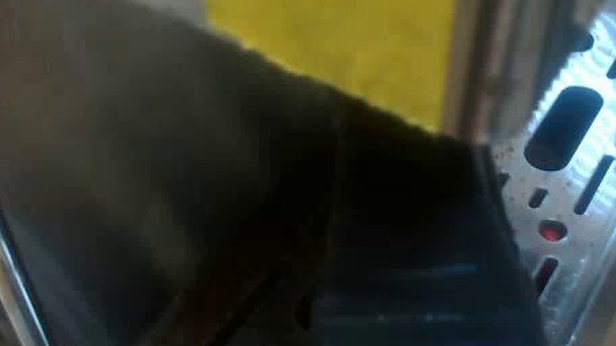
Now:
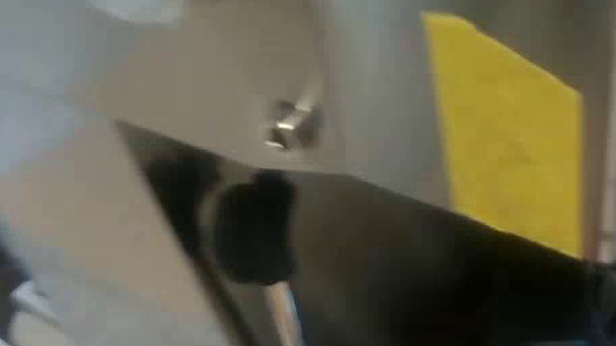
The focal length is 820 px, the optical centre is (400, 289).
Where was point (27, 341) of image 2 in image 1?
out of view
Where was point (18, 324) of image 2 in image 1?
out of view
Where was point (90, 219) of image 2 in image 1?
out of view
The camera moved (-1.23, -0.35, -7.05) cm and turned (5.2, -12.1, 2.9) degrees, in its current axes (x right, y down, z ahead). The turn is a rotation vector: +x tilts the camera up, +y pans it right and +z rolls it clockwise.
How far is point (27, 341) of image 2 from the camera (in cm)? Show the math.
In image 1: out of view, so can't triangulate
Estimated depth ≈ 38.8 cm
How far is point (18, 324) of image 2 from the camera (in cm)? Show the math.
In image 1: out of view, so can't triangulate
Estimated depth ≈ 39.3 cm
